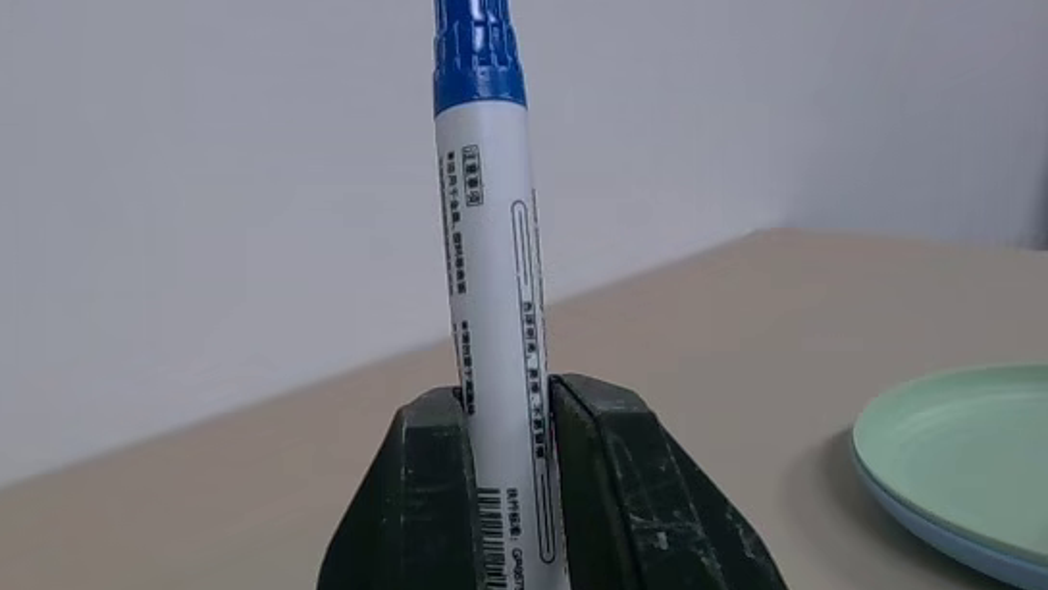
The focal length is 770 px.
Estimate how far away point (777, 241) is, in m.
0.808
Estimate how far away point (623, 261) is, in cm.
78.9
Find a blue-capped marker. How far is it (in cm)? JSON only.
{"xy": [480, 83], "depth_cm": 9.9}
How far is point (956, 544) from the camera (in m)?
0.297
